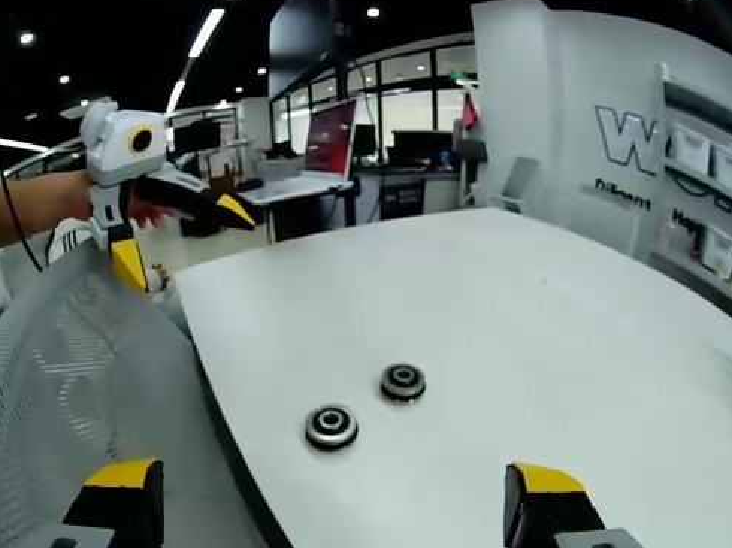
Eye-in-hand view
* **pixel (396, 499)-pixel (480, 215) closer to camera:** Pixel (396, 499)
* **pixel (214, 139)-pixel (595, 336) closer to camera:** Pixel (595, 336)
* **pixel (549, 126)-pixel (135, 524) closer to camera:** Pixel (135, 524)
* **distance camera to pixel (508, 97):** 184.6 centimetres
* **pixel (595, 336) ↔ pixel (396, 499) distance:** 36.9 centimetres
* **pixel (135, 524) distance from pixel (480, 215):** 102.6 centimetres
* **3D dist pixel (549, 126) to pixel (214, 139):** 274.6 centimetres
